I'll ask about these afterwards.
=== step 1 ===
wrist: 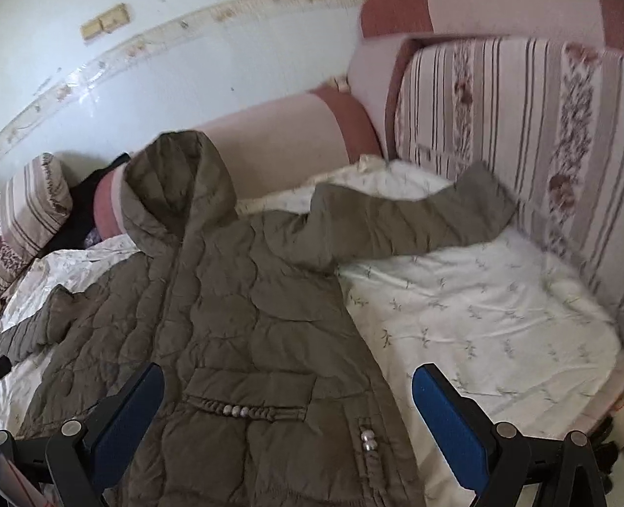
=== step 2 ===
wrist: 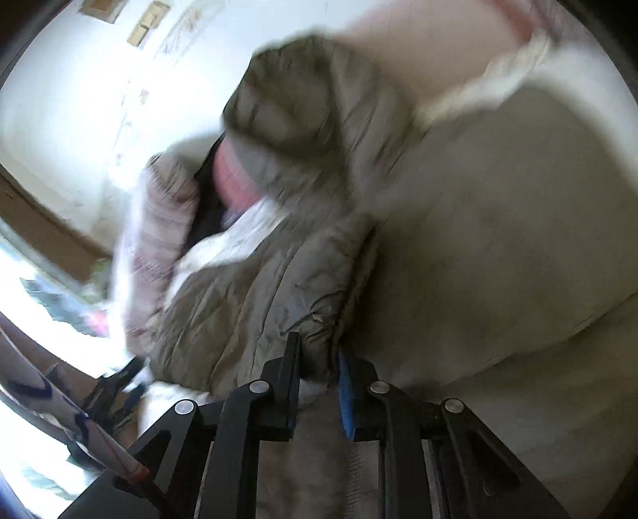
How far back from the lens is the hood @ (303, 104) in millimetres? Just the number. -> 302
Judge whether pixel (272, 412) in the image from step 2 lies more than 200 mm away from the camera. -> no
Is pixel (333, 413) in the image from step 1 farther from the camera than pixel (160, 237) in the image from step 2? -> no
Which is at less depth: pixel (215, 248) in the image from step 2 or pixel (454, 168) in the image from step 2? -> pixel (454, 168) in the image from step 2
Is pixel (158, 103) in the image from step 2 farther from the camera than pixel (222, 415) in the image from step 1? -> yes
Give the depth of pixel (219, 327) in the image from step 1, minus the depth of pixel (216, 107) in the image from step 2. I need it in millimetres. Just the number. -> -207
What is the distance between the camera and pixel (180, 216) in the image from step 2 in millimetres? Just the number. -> 563
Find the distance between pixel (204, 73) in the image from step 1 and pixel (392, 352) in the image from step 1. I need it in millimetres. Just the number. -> 947
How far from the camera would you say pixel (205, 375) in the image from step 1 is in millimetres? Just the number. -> 297
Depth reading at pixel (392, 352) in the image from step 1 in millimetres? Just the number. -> 308
